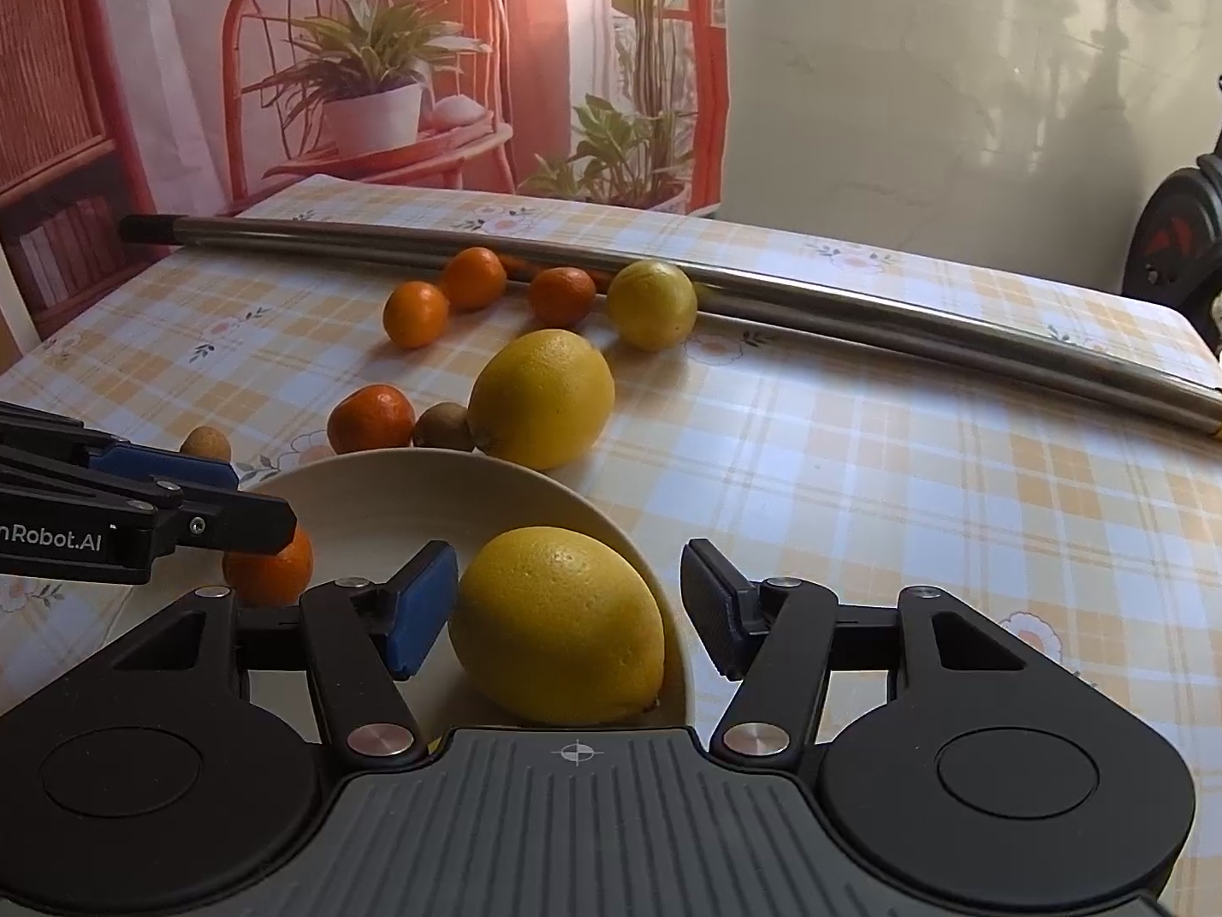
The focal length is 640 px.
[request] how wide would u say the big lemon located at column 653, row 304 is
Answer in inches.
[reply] 1.8 in
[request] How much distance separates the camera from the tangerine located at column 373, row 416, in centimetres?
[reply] 25.8 cm
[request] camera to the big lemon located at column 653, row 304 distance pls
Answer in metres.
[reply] 0.311 m
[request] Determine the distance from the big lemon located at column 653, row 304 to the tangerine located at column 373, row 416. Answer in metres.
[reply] 0.144 m
